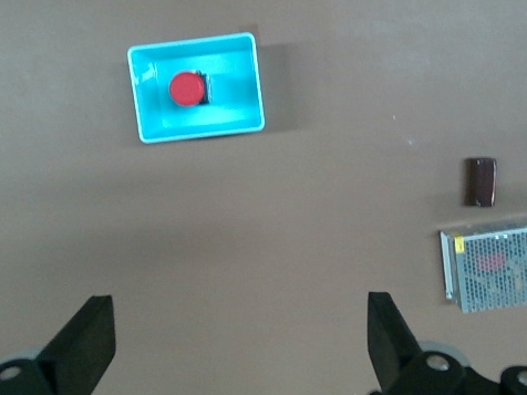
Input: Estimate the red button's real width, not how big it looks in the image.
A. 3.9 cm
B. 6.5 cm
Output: A
